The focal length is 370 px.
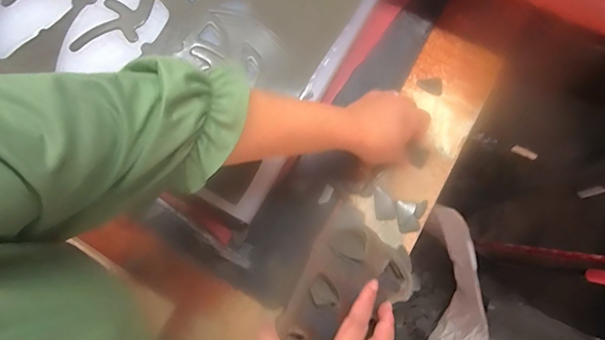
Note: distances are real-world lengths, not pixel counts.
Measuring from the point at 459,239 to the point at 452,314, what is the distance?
0.19 m

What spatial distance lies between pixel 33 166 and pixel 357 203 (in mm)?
328

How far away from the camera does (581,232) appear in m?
1.34

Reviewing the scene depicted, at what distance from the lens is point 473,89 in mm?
483

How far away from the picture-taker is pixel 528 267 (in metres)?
1.21

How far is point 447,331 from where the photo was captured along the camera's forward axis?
89.6 centimetres

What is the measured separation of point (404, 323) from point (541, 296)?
0.56 meters

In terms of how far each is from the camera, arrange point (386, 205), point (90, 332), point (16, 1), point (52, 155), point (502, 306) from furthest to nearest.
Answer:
point (502, 306) → point (16, 1) → point (386, 205) → point (90, 332) → point (52, 155)

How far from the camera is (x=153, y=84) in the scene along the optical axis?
0.26m

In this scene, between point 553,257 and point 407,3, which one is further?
point 553,257

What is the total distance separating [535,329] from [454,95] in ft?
2.77

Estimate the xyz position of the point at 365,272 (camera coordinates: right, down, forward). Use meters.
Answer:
(0.065, 0.106, 0.387)

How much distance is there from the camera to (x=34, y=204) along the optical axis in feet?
0.72

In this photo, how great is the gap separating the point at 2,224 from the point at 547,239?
158.8cm

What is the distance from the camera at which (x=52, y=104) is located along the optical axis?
0.21 m

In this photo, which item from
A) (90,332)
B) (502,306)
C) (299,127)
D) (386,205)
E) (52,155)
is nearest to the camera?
(52,155)

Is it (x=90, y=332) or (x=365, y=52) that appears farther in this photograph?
(x=365, y=52)

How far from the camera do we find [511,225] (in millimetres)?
1417

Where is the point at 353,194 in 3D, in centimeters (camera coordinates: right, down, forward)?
(6.2, 2.9, 45.2)

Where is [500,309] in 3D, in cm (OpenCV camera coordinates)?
(55.9, 39.4, 105.8)

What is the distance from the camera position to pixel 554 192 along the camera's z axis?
1.32 metres

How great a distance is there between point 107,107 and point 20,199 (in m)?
0.07

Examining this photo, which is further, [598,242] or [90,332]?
[598,242]
